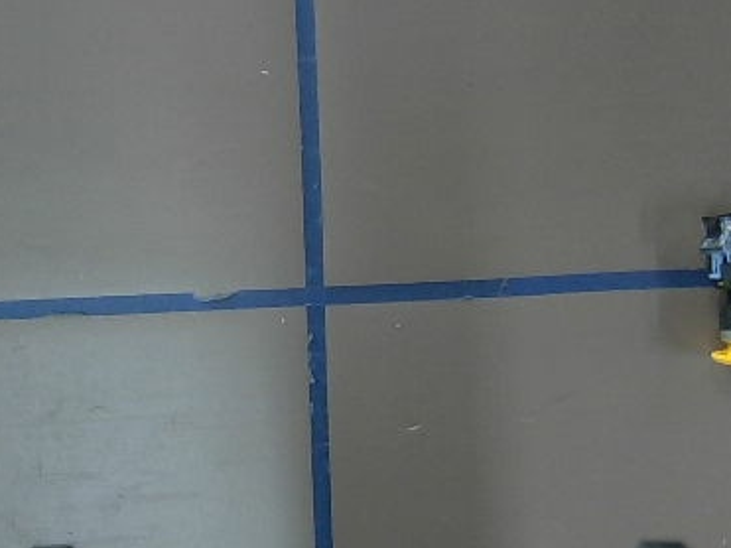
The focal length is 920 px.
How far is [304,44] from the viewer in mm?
471

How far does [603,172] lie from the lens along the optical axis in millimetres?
493

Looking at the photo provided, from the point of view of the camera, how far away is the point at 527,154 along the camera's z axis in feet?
1.599

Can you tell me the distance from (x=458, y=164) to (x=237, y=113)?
0.116 metres

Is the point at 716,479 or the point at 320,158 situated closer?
the point at 320,158

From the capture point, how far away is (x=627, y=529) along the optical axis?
50.6cm

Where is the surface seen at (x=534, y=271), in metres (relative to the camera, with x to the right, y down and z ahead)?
(0.088, -0.001, 0.492)

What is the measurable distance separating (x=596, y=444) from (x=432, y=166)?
17.3cm

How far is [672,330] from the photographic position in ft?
1.648

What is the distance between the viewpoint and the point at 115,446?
1.552ft

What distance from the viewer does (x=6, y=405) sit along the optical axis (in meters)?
0.466

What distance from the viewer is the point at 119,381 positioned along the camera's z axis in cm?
47.1

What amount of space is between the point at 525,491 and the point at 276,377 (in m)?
0.148

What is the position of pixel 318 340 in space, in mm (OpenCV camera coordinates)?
(-25, 35, 481)

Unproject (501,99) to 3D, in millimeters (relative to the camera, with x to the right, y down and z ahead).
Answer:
(68, -88, 484)

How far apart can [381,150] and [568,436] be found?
18.2 centimetres

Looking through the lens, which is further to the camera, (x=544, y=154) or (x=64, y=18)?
(x=544, y=154)

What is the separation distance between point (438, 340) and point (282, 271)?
0.089m

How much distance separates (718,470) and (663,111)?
19.4cm

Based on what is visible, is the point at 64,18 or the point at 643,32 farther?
the point at 643,32

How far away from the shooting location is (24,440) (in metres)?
0.468
